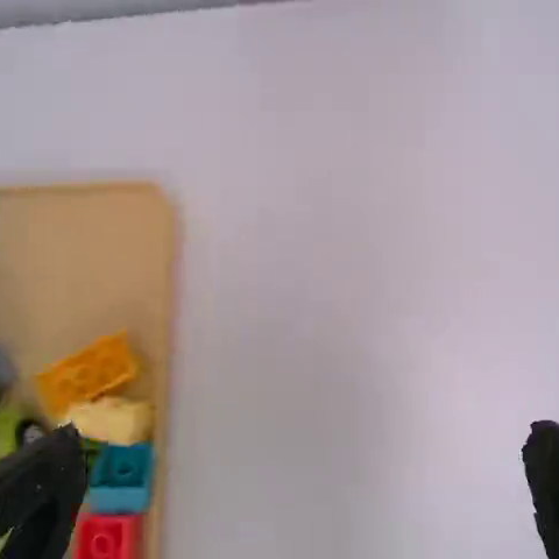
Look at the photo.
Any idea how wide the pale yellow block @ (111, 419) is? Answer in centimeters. 2.8 cm
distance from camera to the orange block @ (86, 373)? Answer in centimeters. 29.6 cm
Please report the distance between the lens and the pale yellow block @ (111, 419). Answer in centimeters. 27.9 cm
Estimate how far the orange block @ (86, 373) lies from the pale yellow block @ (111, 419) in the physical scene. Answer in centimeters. 3.9 cm
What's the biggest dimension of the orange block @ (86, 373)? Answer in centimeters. 6.5 cm
